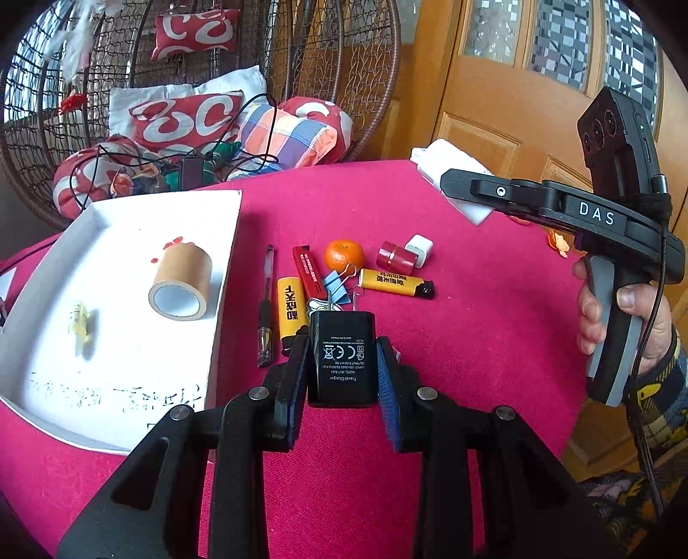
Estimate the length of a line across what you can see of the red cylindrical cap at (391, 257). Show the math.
True span ~ 4.1 cm
Edges: (378, 252), (415, 267)
Span in pixels = sqrt((415 - 378)**2 + (267 - 252)**2) = 40 px
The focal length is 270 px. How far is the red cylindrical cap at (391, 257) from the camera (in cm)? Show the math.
Distance from the camera = focal length * true span / span in pixels = 270 * 4.1 / 40 = 27.7 cm
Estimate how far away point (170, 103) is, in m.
0.530
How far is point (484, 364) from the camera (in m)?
0.208
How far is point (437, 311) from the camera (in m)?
0.249
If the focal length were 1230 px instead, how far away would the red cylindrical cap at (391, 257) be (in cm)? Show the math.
Distance from the camera = focal length * true span / span in pixels = 1230 * 4.1 / 40 = 126.1 cm
